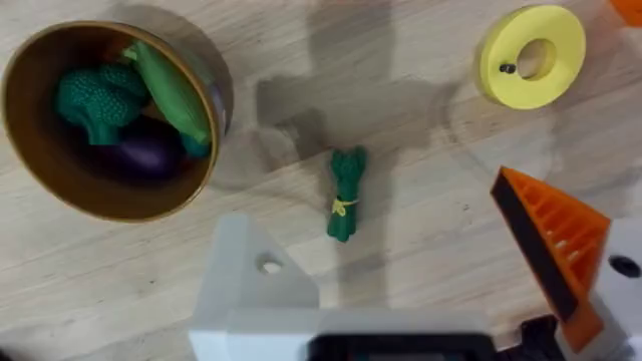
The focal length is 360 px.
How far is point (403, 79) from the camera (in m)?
0.347
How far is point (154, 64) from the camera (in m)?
0.275
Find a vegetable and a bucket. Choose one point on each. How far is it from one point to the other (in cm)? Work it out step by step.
Vegetable: at (343, 194), depth ≈ 36.3 cm
Bucket: at (40, 170), depth ≈ 26.8 cm
Gap across the image ≈ 23.0 cm
Depth gap = 36.3 - 26.8 = 9.5 cm
Distance = √(gap across the image² + depth gap²) = √(23.0² + 9.5²) = 24.9 cm
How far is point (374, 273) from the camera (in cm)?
40.9
